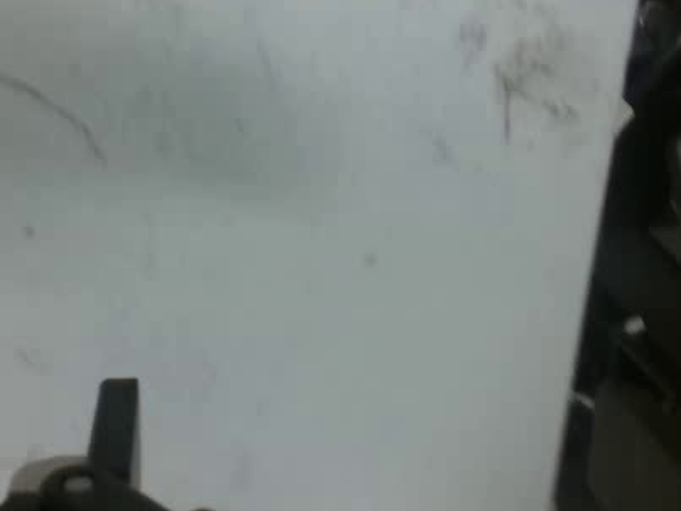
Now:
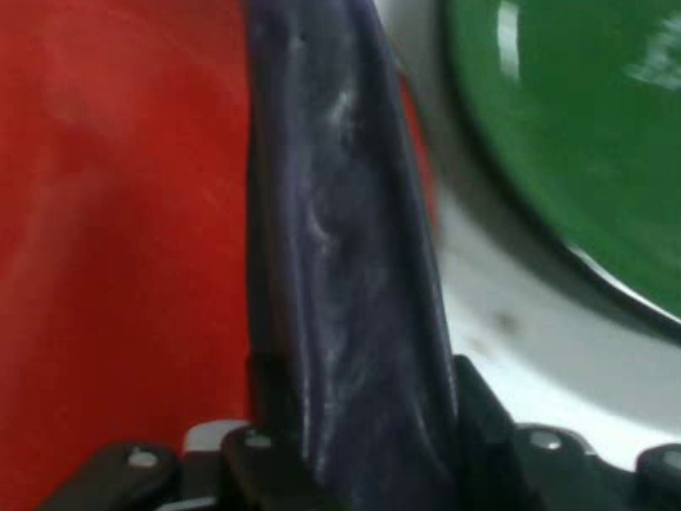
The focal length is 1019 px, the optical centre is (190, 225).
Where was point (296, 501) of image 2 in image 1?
on the gripper
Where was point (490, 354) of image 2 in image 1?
out of view
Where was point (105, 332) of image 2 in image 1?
out of view
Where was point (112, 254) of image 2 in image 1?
out of view
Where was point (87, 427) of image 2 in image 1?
out of view
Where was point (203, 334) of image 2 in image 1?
out of view
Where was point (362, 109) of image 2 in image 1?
out of view
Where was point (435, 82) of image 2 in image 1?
out of view
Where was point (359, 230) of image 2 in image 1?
out of view
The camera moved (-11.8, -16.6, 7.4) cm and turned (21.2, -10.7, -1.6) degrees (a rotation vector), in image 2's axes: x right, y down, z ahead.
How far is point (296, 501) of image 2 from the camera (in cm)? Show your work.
Match in image 1: it moves with the camera, so can't triangulate
Depth ≈ 11.5 cm
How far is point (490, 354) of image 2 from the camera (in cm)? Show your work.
Match in image 1: out of view, so can't triangulate
Depth ≈ 29.5 cm
